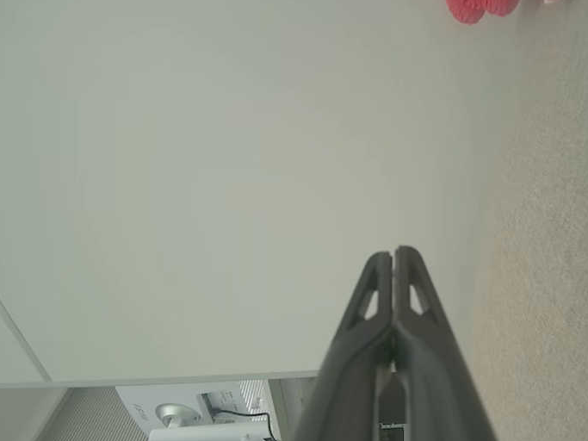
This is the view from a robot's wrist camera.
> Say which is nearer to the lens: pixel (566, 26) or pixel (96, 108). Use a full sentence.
Weighing pixel (566, 26) against pixel (96, 108) for camera distance, the nearer is pixel (566, 26).
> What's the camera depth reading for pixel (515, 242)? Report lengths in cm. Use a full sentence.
Along the camera's viewing axis, pixel (515, 242) is 30.2 cm out.
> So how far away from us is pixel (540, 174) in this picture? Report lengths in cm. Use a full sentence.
Along the camera's viewing axis, pixel (540, 174) is 25.2 cm out.
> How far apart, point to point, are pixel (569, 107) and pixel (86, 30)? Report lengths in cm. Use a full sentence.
The 3D distance between pixel (569, 107) and pixel (86, 30) comes to 57.0 cm.
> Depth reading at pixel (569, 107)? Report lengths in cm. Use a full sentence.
In this image, the depth of pixel (569, 107) is roughly 21.1 cm.
